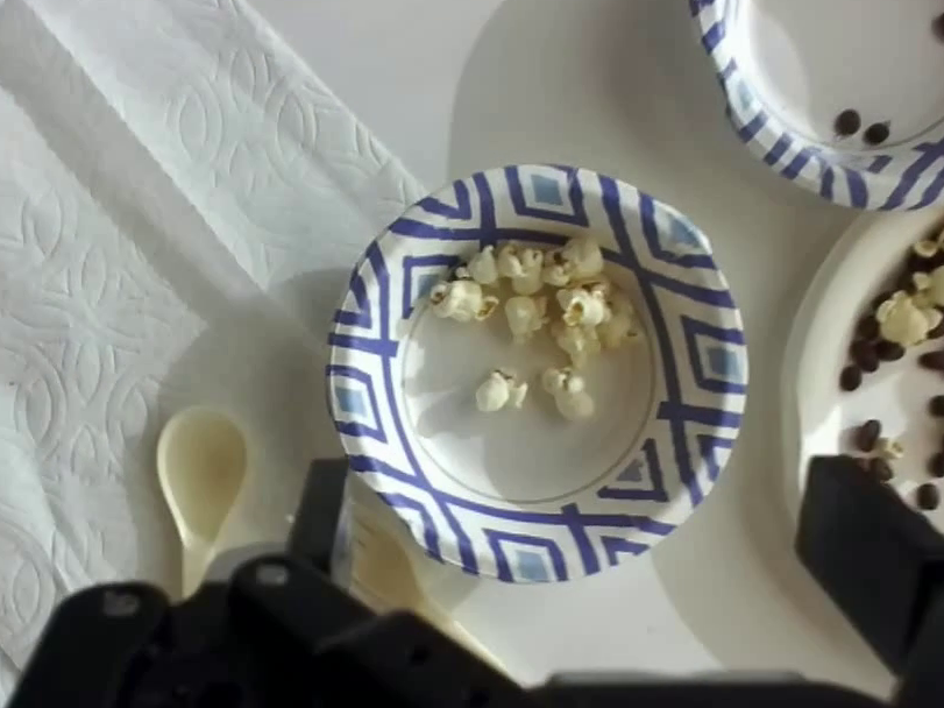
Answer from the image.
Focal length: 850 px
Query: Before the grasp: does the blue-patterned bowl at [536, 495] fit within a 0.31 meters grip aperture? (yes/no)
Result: yes
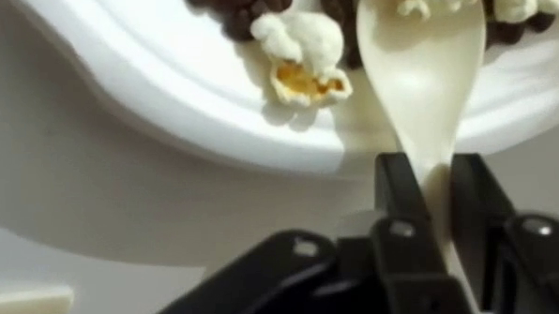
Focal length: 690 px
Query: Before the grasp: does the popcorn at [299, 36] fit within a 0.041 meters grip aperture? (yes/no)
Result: yes
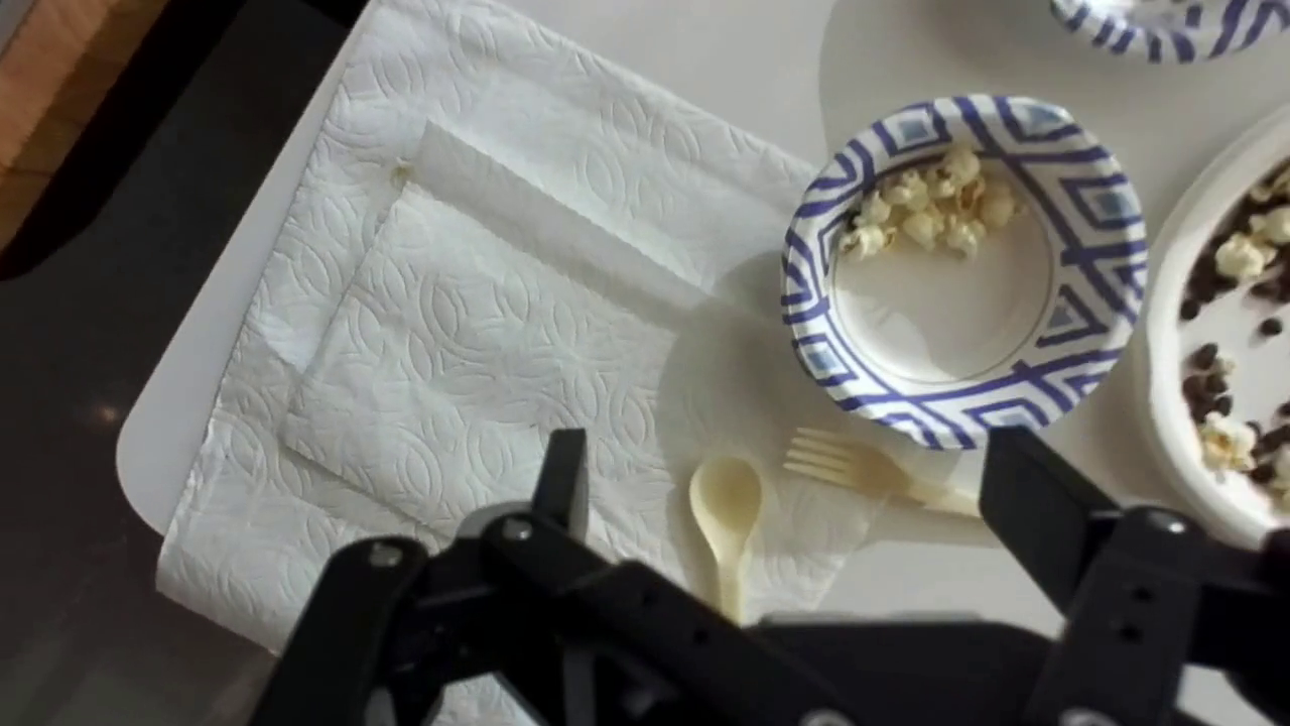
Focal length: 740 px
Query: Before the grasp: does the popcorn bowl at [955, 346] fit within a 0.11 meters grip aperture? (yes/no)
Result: no
